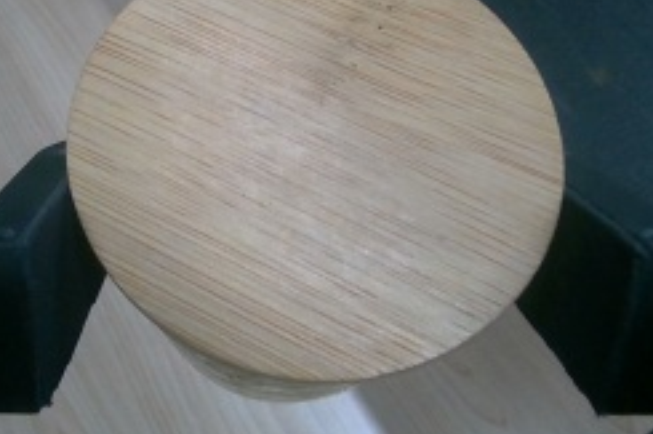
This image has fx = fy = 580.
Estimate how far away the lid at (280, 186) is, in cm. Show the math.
Physical size ≈ 6.5 cm
Opposite edges: (138, 305), (488, 14)
Size in pixels = √((488 - 138)² + (305 - 14)²) = 455 px
Depth = focal length · physical size / size in pixels = 580 · 6.5 / 455 = 8.3 cm
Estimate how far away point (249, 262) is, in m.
0.071
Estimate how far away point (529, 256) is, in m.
0.072
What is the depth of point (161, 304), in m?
0.070
